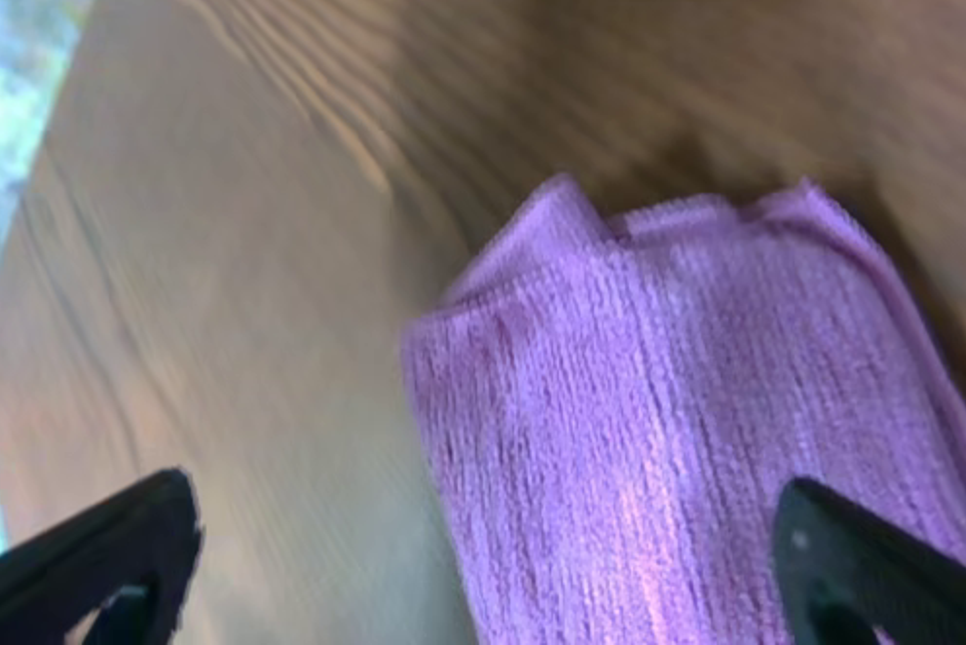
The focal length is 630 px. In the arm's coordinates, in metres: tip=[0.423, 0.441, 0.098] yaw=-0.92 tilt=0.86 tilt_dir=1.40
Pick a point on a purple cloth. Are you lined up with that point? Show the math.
Purple cloth: pixel (670, 355)
Spot straight below the gripper: (643, 481)
Error right in the picture ≈ 0.006 m
Error up in the picture ≈ 0.028 m
Picture right, in the arm's axes = (cos(yaw), sin(yaw)) = (cos(-0.92), sin(-0.92)) = (0.606, -0.796)
Picture up, in the arm's axes = (-sin(yaw), cos(yaw)) = (0.796, 0.606)
Move = error right * picture right + error up * picture up = 0.006 * (0.606, -0.796) + 0.028 * (0.796, 0.606) = (0.026, 0.012) m
New position = tip + move = (0.423, 0.441) + (0.026, 0.012) = (0.449, 0.453) m
Distance to move = sqrt(0.026^2 + 0.012^2) = 0.029 m
Lined up (within 0.02 m)? 0.029 >= 0.02, so no
